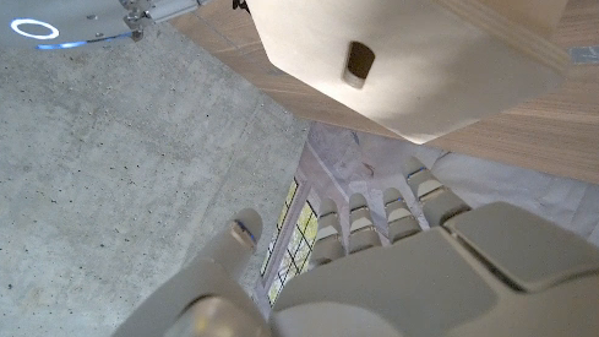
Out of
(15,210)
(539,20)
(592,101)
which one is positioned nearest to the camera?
(539,20)

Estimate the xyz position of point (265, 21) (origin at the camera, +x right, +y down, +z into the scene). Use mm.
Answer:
(-21, -86, 183)

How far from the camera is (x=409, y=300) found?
5.7 centimetres

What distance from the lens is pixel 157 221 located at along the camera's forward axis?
2.671ft

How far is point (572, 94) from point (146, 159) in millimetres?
862

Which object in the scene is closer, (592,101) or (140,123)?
(592,101)

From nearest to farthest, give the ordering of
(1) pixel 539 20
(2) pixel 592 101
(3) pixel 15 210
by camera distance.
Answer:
(1) pixel 539 20, (2) pixel 592 101, (3) pixel 15 210

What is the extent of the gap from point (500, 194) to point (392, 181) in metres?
0.21

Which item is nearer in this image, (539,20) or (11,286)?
(539,20)

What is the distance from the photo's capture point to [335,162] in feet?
2.57

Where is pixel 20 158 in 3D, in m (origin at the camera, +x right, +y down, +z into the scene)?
(-0.619, -0.017, 0.679)

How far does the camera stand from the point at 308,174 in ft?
2.85

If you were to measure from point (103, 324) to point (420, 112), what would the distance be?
98.2 cm

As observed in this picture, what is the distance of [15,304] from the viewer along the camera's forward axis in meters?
0.71

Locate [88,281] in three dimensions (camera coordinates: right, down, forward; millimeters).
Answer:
(-550, 276, 765)

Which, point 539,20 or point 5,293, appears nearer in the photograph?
point 539,20

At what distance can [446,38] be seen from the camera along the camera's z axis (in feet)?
0.34

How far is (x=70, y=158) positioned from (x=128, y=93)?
19.5cm

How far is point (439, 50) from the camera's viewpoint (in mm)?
111

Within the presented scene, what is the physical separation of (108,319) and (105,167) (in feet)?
1.30

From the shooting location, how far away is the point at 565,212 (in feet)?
1.16

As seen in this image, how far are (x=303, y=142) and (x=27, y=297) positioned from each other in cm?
80.3

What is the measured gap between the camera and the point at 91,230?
2.468 ft
